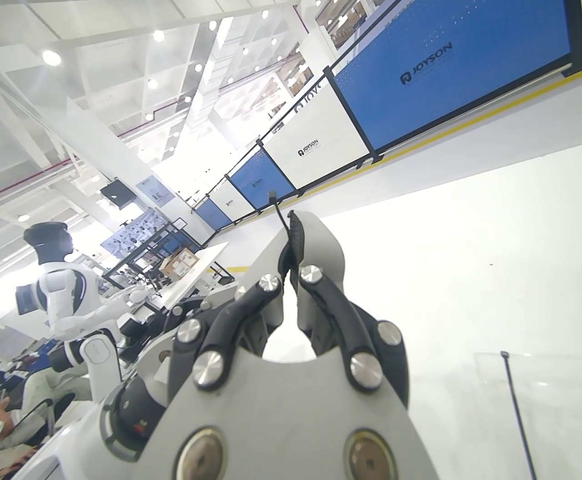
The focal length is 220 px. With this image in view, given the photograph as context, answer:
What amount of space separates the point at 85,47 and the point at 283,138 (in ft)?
16.31

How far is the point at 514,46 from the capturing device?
1414mm

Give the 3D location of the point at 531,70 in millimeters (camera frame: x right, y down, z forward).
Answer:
(1687, -1139, 1453)

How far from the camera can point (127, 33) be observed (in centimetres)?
417.2

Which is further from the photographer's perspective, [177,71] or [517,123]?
[177,71]

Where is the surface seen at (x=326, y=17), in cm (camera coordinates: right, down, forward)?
(100.8, -676.9, 650.1)

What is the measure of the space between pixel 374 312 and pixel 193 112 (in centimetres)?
753.5

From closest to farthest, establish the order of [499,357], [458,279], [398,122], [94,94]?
[499,357]
[458,279]
[398,122]
[94,94]

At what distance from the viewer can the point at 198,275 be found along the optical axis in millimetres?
1379

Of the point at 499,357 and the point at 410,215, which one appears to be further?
the point at 410,215

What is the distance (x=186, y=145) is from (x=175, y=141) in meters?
0.52

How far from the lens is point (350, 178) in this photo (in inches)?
93.02

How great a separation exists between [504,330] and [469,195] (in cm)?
24.4

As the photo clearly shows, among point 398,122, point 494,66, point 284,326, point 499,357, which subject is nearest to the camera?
point 499,357

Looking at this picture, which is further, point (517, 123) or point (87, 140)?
point (87, 140)

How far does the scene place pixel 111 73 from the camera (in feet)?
15.53

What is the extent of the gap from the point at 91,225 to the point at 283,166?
5327 mm

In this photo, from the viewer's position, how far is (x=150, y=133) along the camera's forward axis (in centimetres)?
595.2

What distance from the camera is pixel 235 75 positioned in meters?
6.31

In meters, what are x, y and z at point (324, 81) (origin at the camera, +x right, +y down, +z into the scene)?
(0.307, -1.499, 2.072)

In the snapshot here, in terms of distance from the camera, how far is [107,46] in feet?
14.11

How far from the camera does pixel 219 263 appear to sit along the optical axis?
3.20 m

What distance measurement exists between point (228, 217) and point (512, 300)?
4.54 metres
